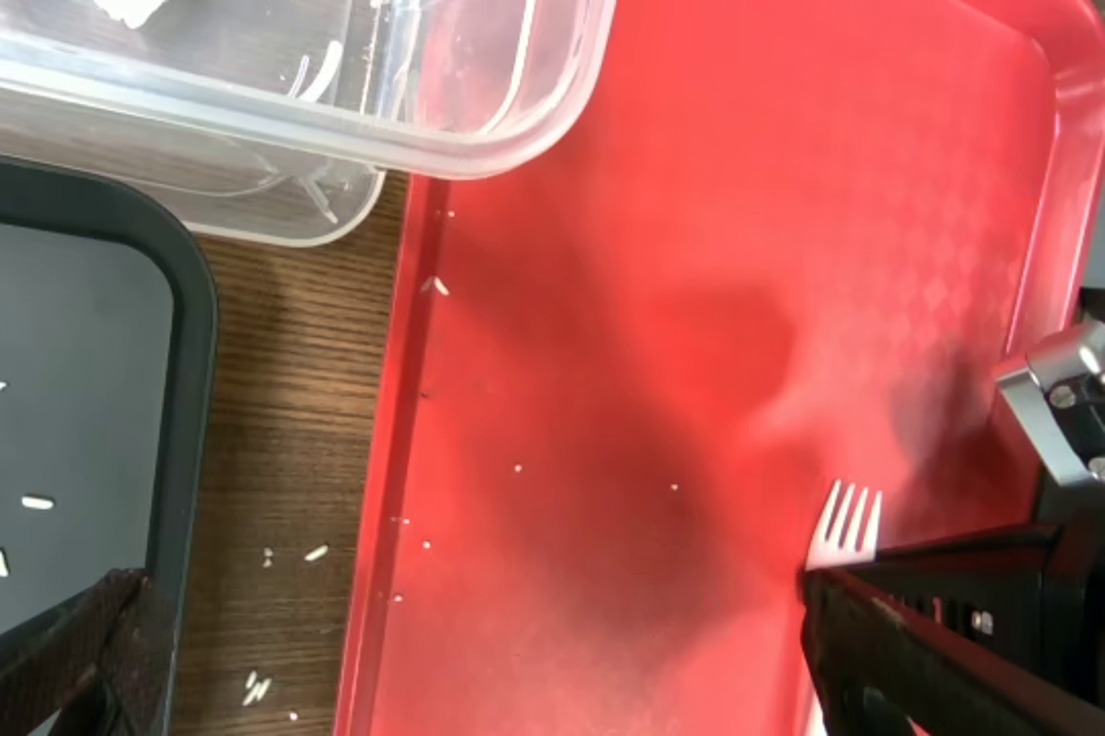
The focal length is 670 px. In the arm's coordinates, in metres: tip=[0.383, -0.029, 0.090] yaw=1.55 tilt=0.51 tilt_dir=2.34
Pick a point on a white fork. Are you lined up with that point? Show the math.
White fork: pixel (840, 548)
Spot straight below the gripper: (352, 452)
Gap right in the image ≈ 0.191 m
Gap up in the image ≈ -0.052 m
Image right, in the arm's axes = (cos(yaw), sin(yaw)) = (cos(1.55), sin(1.55)) = (0.021, 1.000)
Image up, in the arm's axes = (-sin(yaw), cos(yaw)) = (-1.000, 0.021)
Move = gap right * image right + gap up * image up = 0.191 * (0.021, 1.000) + (-0.052) * (-1.000, 0.021) = (0.056, 0.190) m
Target = tip + move = (0.383, -0.029) + (0.056, 0.190) = (0.439, 0.161) m
Distance to move = sqrt(0.056^2 + 0.190^2) = 0.198 m
Lined up (within 0.02 m)? 0.198 >= 0.02, so no
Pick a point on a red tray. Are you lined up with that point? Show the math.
Red tray: pixel (754, 279)
Spot straight below the gripper: (352, 452)
Gap right in the image ≈ 0.141 m
Gap up in the image ≈ 0.053 m
Image right, in the arm's axes = (cos(yaw), sin(yaw)) = (cos(1.55), sin(1.55)) = (0.021, 1.000)
Image up, in the arm's axes = (-sin(yaw), cos(yaw)) = (-1.000, 0.021)
Move = gap right * image right + gap up * image up = 0.141 * (0.021, 1.000) + 0.053 * (-1.000, 0.021) = (-0.050, 0.142) m
Target = tip + move = (0.383, -0.029) + (-0.050, 0.142) = (0.333, 0.113) m
Distance to move = sqrt((-0.050)^2 + 0.142^2) = 0.151 m
Lined up (within 0.02 m)? 0.151 >= 0.02, so no
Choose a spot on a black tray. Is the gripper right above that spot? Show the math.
Black tray: pixel (21, 277)
Spot straight below the gripper: (352, 452)
Gap right in the image ≈ -0.077 m
Gap up in the image ≈ 0.048 m
Image right, in the arm's axes = (cos(yaw), sin(yaw)) = (cos(1.55), sin(1.55)) = (0.021, 1.000)
Image up, in the arm's axes = (-sin(yaw), cos(yaw)) = (-1.000, 0.021)
Move = gap right * image right + gap up * image up = -0.077 * (0.021, 1.000) + 0.048 * (-1.000, 0.021) = (-0.050, -0.076) m
Target = tip + move = (0.383, -0.029) + (-0.050, -0.076) = (0.333, -0.105) m
Distance to move = sqrt((-0.050)^2 + (-0.076)^2) = 0.091 m
Lined up (within 0.02 m)? 0.091 >= 0.02, so no
